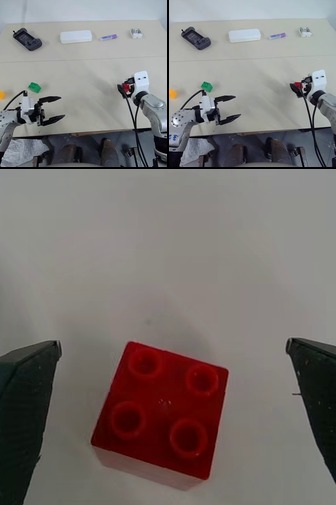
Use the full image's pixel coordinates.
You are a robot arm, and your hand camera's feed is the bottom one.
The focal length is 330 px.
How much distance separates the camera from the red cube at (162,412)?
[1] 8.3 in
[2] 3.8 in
[2]
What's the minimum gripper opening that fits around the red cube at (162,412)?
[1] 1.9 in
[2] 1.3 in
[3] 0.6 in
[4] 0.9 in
[2]
